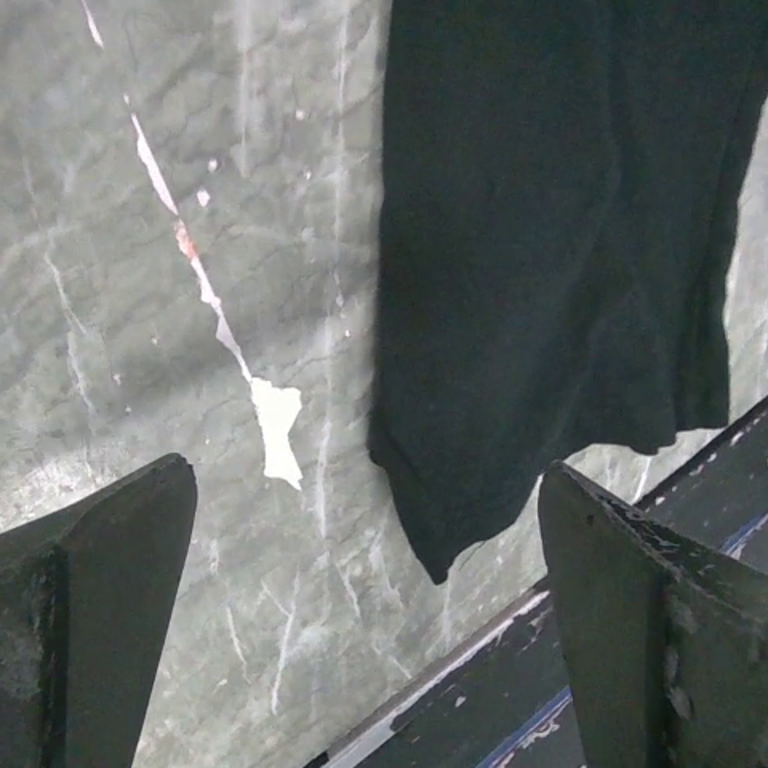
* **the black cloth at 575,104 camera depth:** 0.239m.
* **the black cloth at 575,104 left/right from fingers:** 0.068m right.
